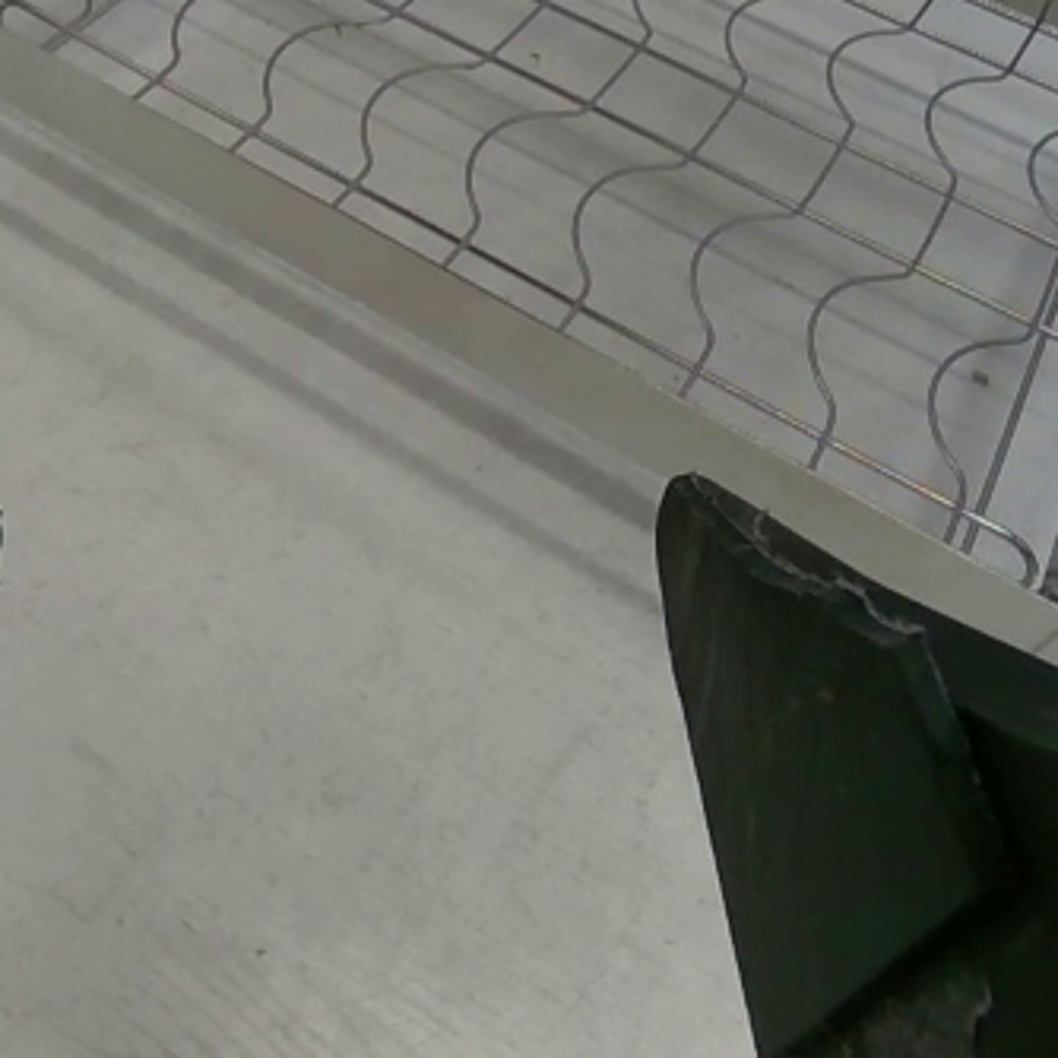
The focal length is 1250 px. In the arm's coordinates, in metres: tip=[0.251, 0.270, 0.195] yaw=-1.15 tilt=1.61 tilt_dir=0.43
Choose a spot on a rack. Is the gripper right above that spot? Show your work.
Rack: at (758, 156)
Where the gripper would land: (278, 950)
Error right in the image ≈ 0.165 m
Error up in the image ≈ 0.289 m
Image right, in the arm's axes = (cos(yaw), sin(yaw)) = (cos(-1.15), sin(-1.15)) = (0.408, -0.913)
Image up, in the arm's axes = (-sin(yaw), cos(yaw)) = (0.913, 0.408)
Move = error right × image right + error up × image up = 0.165 × (0.408, -0.913) + 0.289 × (0.913, 0.408) = (0.331, -0.033) m
Target = tip + move = (0.251, 0.270) + (0.331, -0.033) = (0.582, 0.237) m
Length of the move = √(0.331² + (-0.033)²) = 0.333 m
Lined up (within 0.02 m)? 0.333 ≥ 0.02, so no
